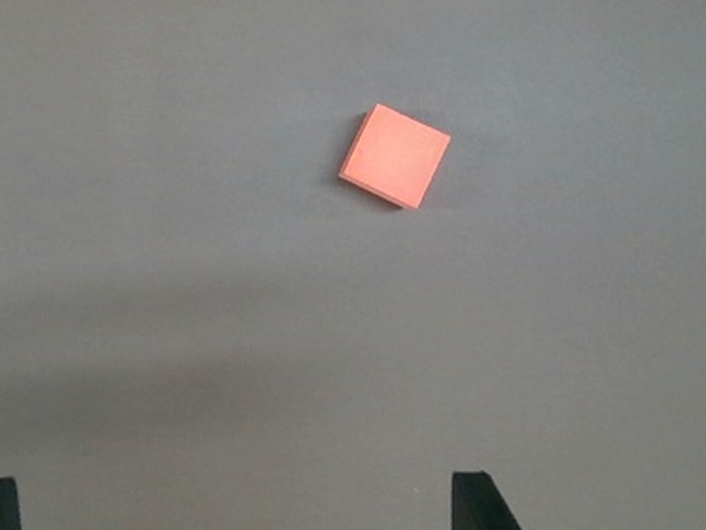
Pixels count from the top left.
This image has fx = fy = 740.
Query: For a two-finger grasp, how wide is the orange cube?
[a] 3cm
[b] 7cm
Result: [b] 7cm
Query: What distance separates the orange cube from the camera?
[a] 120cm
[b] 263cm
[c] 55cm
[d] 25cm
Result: [c] 55cm
